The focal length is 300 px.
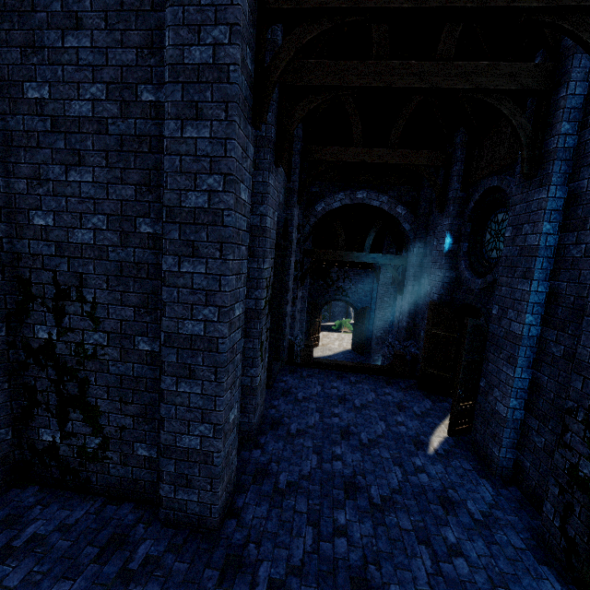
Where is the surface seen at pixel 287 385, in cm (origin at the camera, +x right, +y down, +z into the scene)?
(-22, 258, 837)

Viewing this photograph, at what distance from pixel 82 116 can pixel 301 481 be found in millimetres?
6088

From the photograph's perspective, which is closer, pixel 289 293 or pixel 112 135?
pixel 112 135

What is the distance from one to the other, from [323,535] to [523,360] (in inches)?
165

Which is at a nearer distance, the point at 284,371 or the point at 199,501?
the point at 199,501

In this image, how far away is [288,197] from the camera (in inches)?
347

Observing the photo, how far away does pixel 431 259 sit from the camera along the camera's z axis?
9484 millimetres

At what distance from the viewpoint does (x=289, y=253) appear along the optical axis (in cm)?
902

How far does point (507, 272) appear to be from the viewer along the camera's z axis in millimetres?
5449

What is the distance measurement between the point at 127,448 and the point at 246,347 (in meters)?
2.32

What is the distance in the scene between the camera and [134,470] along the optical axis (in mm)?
4230

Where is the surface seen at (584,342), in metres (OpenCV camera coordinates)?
(3.66, 0.60, 3.74)

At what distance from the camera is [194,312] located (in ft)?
11.5

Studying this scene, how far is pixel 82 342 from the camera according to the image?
406 cm

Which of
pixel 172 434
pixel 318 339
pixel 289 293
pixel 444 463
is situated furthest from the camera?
pixel 318 339

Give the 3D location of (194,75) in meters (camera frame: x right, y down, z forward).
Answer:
(-1.08, -2.36, 3.17)

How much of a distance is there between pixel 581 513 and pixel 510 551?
3.46 feet

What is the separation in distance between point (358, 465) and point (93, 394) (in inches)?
177

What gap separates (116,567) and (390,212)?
11.8 m

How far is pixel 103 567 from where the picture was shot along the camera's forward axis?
3377 millimetres

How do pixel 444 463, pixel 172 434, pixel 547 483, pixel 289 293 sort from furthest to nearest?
1. pixel 289 293
2. pixel 444 463
3. pixel 547 483
4. pixel 172 434

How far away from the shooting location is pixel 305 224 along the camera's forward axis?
11.9 metres

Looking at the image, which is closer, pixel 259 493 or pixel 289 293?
pixel 259 493
